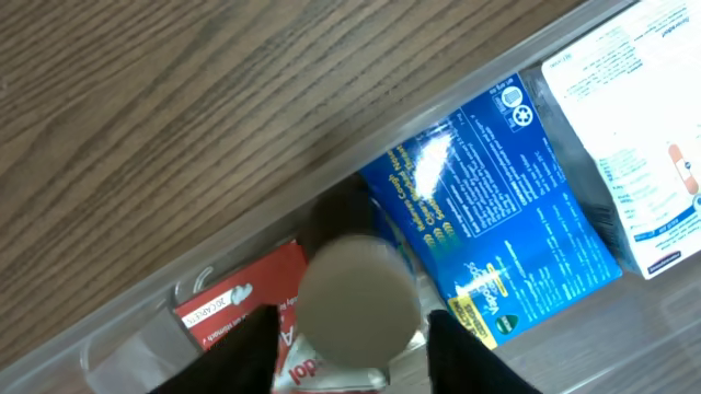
Question: the blue box seen at x=468, y=184 relative to the jaws, all three axes please
A. right by 5.2 cm; up by 0.9 cm; forward by 7.3 cm
B. left by 5.2 cm; up by 0.9 cm; forward by 7.3 cm
Answer: A.

